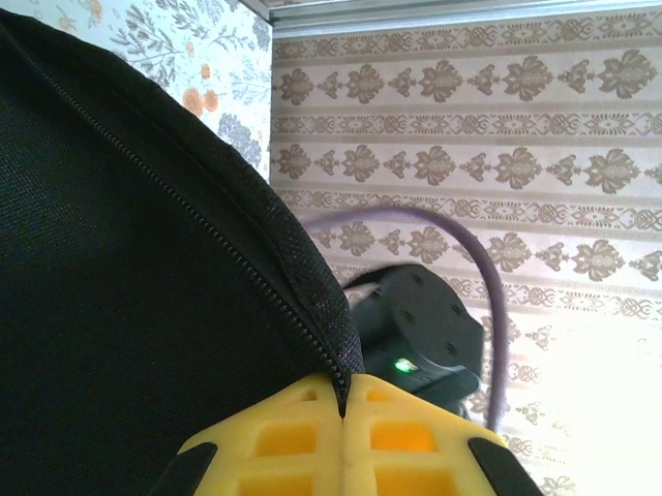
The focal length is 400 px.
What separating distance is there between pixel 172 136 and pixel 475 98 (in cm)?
65.9

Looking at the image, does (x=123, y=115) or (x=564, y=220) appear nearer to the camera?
(x=123, y=115)

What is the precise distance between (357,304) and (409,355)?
40mm

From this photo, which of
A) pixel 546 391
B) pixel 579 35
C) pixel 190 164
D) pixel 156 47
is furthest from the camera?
pixel 546 391

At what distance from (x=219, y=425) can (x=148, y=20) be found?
51.7 cm

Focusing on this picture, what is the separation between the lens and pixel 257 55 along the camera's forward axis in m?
0.669

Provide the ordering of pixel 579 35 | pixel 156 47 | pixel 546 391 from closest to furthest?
pixel 156 47 → pixel 579 35 → pixel 546 391

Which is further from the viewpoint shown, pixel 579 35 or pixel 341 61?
pixel 341 61

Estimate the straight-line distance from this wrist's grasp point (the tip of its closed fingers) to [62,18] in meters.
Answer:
0.442

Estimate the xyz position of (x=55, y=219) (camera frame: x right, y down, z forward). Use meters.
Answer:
(-0.096, -0.010, 0.137)

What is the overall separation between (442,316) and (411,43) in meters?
0.623

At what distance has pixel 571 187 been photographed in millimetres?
637

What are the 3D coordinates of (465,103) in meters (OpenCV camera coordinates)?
(0.220, -0.243, 0.672)

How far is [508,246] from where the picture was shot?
2.241ft

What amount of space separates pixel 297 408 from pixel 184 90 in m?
0.535

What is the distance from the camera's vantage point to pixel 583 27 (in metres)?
0.601

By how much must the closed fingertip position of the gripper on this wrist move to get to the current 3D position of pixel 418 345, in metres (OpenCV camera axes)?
(0.036, 0.010, 0.089)

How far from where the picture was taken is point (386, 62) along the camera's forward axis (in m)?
0.706

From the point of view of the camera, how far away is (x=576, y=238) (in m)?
0.646

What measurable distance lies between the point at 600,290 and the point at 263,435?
72.5cm

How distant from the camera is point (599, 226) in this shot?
2.075 feet

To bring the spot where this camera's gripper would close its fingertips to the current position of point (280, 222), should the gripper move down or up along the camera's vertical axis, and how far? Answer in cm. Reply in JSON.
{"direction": "up", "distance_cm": 4.1}

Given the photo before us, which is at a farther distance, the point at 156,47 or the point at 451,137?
the point at 451,137

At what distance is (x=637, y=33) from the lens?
1.904 ft

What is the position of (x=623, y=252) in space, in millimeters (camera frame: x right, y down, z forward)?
(454, 6, 626)

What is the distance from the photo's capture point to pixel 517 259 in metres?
0.681

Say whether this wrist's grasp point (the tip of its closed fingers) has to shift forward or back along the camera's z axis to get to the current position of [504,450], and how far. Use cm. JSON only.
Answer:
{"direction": "back", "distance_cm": 3.2}
